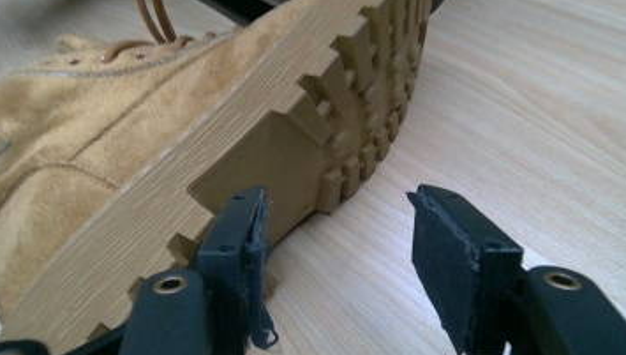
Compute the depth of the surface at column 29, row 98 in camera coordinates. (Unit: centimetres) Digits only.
17.1
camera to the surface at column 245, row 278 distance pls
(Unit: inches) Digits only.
2.9
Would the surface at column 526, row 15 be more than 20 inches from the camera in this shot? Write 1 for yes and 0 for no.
0
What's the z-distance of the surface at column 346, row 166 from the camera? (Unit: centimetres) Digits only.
20.1
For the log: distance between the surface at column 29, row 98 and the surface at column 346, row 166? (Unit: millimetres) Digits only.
151
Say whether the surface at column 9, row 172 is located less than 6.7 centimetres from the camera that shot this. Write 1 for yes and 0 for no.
0
